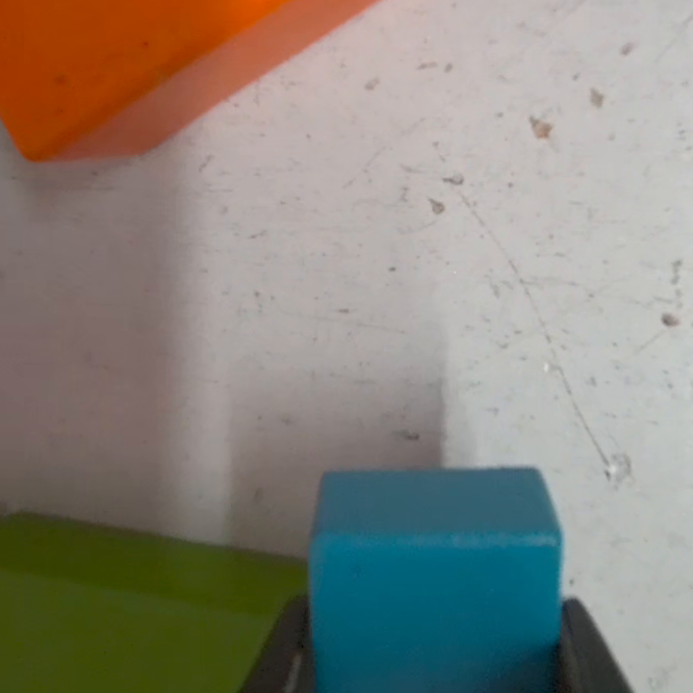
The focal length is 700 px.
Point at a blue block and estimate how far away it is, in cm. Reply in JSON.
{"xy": [434, 547], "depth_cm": 8.0}
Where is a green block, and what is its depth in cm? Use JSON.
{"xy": [114, 630], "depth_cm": 11.7}
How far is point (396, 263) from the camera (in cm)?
11.7
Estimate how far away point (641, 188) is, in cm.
11.1
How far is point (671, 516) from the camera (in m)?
0.120
